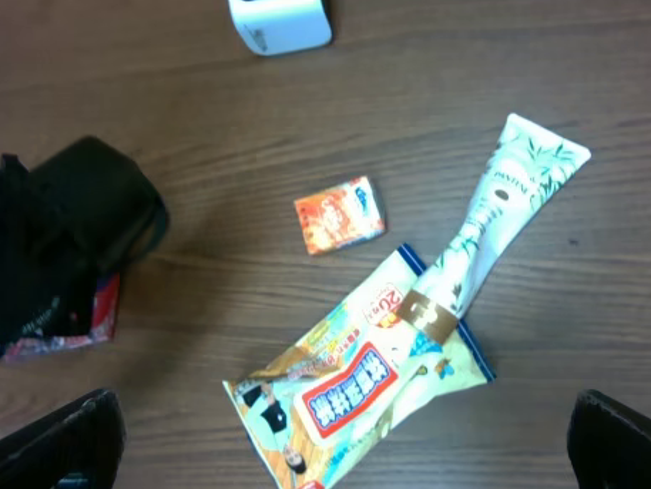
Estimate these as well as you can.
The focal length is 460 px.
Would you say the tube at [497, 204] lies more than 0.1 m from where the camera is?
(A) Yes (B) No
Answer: A
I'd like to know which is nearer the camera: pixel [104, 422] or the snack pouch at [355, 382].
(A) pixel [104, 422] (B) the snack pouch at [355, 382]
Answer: A
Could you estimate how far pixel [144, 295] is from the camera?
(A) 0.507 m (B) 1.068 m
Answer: A
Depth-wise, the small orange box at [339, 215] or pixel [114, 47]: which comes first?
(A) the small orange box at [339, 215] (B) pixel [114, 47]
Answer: A
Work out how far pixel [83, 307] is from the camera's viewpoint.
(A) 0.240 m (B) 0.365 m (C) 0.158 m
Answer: B
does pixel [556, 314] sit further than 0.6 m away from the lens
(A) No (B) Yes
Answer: A
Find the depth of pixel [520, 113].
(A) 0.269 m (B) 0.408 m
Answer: B
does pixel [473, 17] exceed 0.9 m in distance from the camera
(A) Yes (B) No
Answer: B
